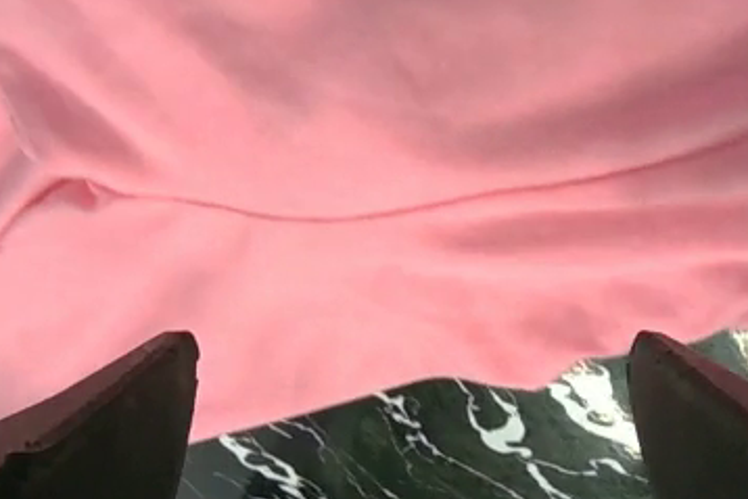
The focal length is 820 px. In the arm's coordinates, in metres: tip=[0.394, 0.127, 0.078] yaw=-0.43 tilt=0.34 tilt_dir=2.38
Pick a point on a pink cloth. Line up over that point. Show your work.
Pink cloth: at (377, 61)
Going straight down, the gripper lands at: (488, 171)
Offset right in the picture ≈ -0.026 m
Offset up in the picture ≈ 0.023 m
Picture right, in the arm's axes = (cos(yaw), sin(yaw)) = (cos(-0.43), sin(-0.43)) = (0.909, -0.417)
Picture up, in the arm's axes = (-sin(yaw), cos(yaw)) = (0.417, 0.909)
Move = offset right × picture right + offset up × picture up = -0.026 × (0.909, -0.417) + 0.023 × (0.417, 0.909) = (-0.014, 0.032) m
Goal = tip + move = (0.394, 0.127) + (-0.014, 0.032) = (0.380, 0.159) m
Length of the move = √((-0.014)² + 0.032²) = 0.035 m
Already lined up (within 0.02 m)? 0.035 ≥ 0.02, so no
